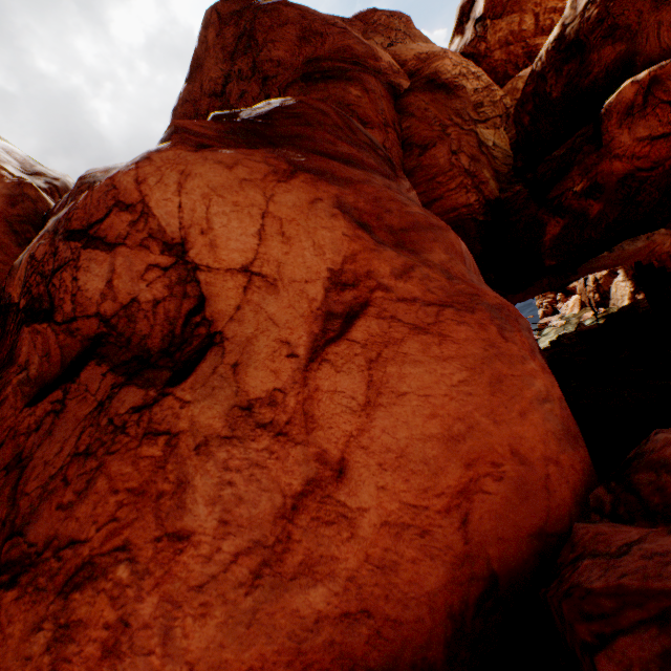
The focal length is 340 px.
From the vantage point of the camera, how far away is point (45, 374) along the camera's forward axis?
787 cm

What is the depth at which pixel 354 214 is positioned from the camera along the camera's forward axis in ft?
27.9

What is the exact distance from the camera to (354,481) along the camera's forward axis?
5.88m

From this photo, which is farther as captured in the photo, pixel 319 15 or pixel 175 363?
pixel 319 15

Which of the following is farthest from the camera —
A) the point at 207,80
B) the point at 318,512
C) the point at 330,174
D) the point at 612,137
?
the point at 207,80

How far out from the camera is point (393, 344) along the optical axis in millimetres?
7172

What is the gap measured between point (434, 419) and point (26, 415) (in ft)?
29.4

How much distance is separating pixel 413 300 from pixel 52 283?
8819 mm

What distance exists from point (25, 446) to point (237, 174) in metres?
7.69

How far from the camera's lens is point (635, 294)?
3972 cm

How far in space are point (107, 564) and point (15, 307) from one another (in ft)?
24.6

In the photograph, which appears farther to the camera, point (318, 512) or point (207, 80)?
point (207, 80)

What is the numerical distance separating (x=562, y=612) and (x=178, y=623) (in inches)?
212

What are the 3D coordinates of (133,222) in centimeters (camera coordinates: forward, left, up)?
(796, 479, 267)

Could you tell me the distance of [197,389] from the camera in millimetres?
6496

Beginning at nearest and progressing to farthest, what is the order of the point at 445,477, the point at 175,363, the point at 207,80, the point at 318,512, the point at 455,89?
1. the point at 318,512
2. the point at 445,477
3. the point at 175,363
4. the point at 455,89
5. the point at 207,80

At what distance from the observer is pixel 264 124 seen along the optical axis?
35.6ft

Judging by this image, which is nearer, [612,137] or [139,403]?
[139,403]

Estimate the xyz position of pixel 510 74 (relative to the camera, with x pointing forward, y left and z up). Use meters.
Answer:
(29.42, -15.31, 22.85)

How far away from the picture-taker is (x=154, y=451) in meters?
5.89

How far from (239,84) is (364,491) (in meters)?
27.1

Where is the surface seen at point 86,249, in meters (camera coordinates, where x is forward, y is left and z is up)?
(8.09, 6.01, 2.09)

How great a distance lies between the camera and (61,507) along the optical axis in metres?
5.59
